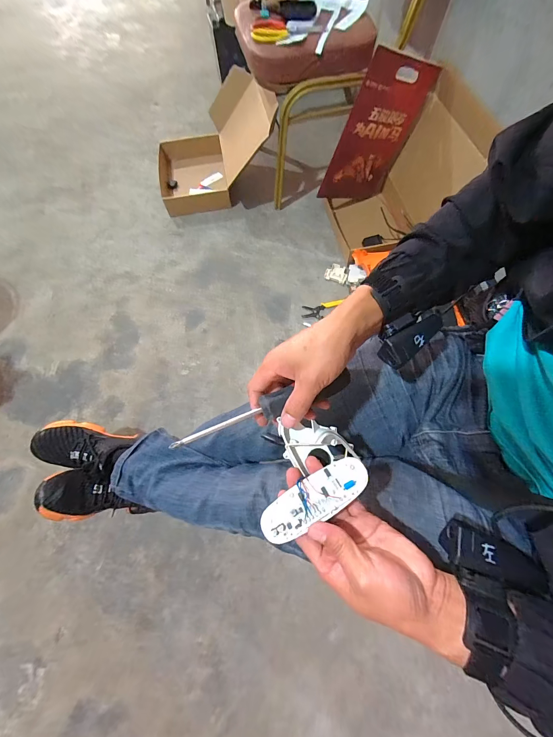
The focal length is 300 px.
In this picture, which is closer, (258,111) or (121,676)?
(121,676)

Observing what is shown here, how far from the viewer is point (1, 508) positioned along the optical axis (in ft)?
2.632

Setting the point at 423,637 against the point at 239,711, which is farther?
the point at 239,711

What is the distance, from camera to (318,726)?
638mm

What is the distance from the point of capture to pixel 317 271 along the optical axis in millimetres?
1024

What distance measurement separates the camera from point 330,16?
68.1 cm

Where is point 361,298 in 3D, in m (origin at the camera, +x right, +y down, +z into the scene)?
(0.087, -0.072, 0.293)

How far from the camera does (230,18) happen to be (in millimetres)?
910

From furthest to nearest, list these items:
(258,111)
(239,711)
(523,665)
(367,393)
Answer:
(258,111) → (239,711) → (367,393) → (523,665)

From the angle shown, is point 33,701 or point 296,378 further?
point 33,701

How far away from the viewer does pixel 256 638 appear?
2.200ft

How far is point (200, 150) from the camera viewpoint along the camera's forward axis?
1115mm

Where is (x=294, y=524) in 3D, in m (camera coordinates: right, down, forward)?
(0.018, 0.146, 0.286)

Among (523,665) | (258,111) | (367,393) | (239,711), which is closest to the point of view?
(523,665)

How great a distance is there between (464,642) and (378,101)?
1049 millimetres

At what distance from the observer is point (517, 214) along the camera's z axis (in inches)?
9.75

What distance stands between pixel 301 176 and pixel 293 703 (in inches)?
59.67

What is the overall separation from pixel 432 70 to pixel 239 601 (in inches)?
54.96

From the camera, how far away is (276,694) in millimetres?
660

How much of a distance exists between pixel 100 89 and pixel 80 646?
1.914 metres

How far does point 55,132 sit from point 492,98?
1522 millimetres

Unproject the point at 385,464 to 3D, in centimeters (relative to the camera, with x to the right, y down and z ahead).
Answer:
(14.7, 12.7, 39.9)

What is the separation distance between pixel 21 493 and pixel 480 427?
1051mm
